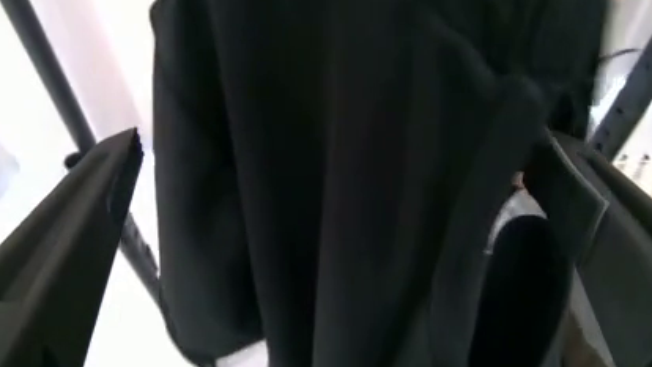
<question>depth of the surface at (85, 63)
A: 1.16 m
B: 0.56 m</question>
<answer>A</answer>
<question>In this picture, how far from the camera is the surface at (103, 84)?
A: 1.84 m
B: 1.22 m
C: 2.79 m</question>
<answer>B</answer>
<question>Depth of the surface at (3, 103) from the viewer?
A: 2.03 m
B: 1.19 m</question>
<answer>B</answer>
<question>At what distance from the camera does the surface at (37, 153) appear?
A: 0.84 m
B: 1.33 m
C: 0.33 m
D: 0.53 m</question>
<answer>B</answer>
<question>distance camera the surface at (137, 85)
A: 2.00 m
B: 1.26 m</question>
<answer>B</answer>
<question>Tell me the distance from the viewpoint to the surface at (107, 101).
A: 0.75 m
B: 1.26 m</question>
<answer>B</answer>
